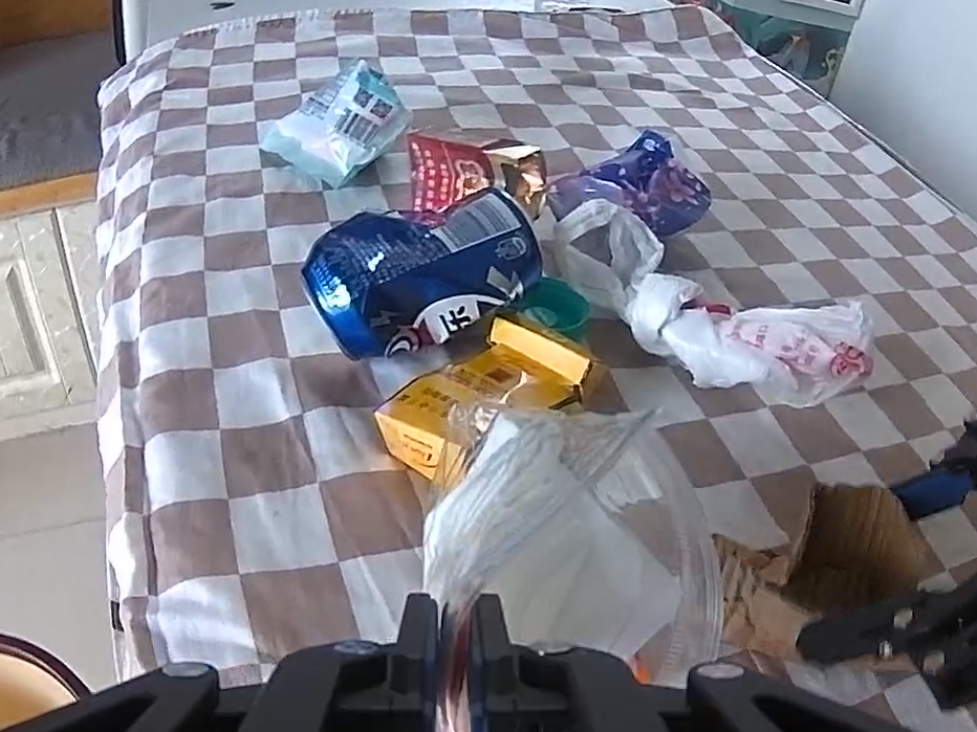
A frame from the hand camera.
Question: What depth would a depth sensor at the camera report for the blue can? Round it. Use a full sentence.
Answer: By my estimate, the blue can is 33 centimetres from the camera.

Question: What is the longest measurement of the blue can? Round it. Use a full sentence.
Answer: Along its longest axis, the blue can measures 10 centimetres.

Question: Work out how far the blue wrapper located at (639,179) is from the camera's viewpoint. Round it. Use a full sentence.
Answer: The blue wrapper located at (639,179) appears at a camera distance of 43 centimetres.

